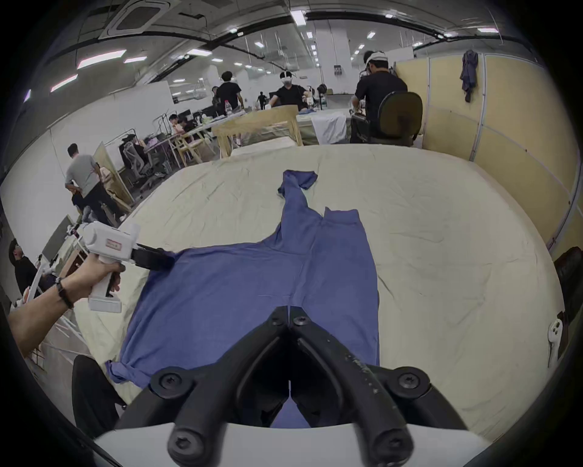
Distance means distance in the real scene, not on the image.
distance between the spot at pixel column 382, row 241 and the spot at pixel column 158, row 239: 64.6cm
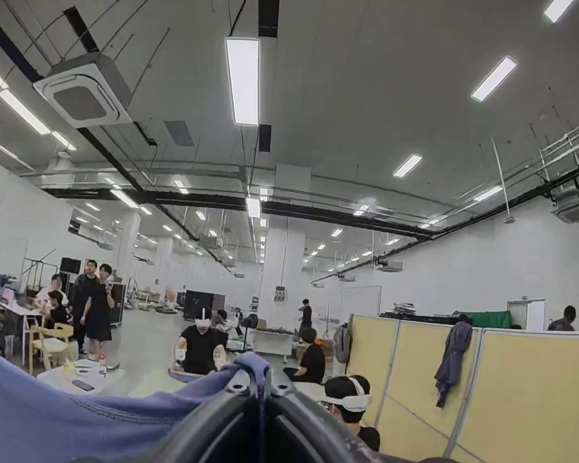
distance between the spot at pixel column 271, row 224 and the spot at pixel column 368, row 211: 275.6cm
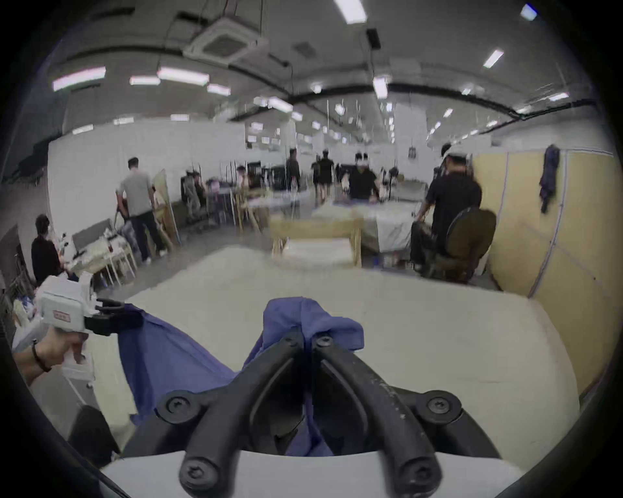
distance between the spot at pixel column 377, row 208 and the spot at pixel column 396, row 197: 404.2cm
